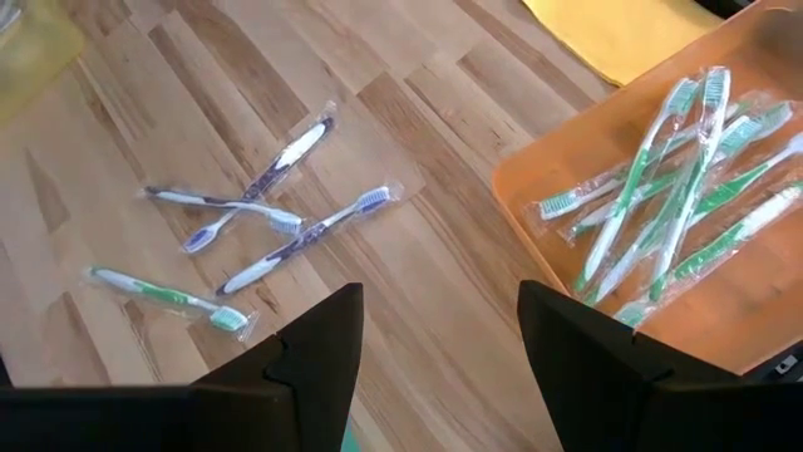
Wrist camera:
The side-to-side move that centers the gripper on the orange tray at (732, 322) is 0.224 meters right.
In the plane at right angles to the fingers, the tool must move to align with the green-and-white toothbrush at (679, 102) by 0.194 meters right and 0.036 meters up.
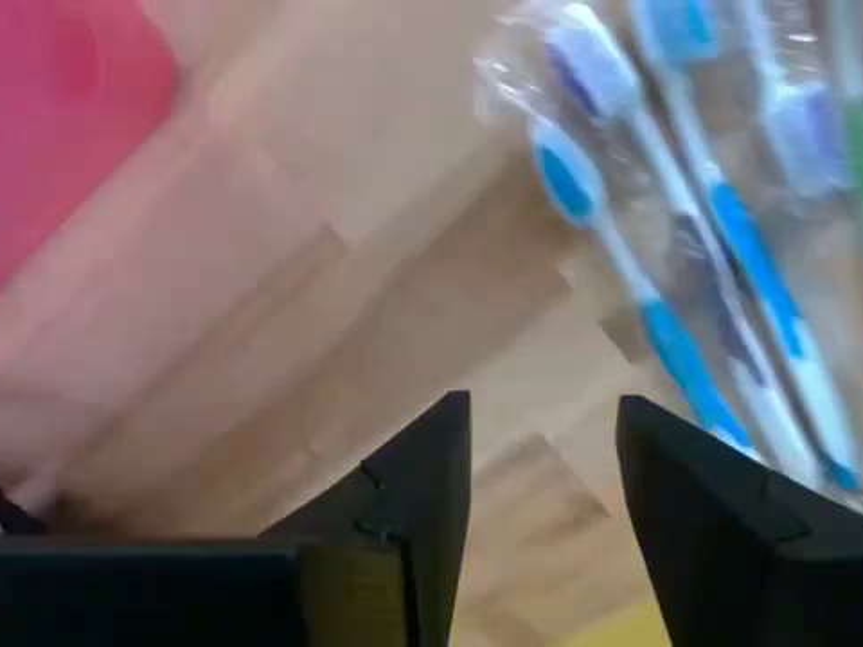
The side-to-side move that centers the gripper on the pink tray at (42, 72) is 0.148 meters left.
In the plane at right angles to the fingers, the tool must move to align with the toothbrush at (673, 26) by 0.042 meters right and 0.081 meters up.
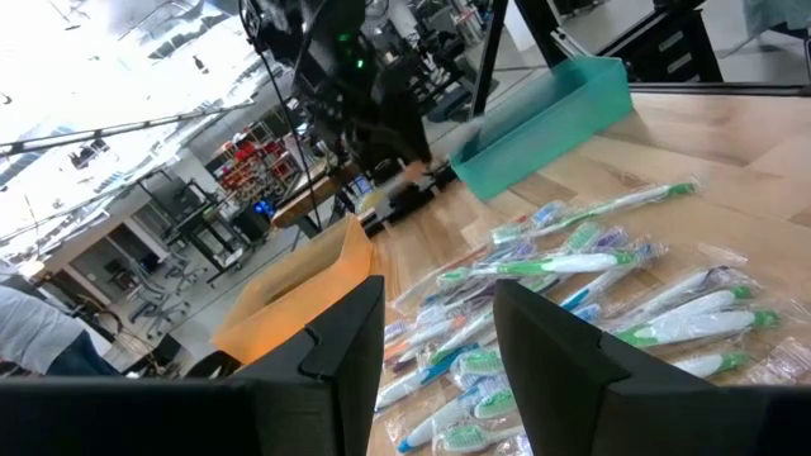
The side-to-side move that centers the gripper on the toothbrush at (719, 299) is 0.178 meters right.
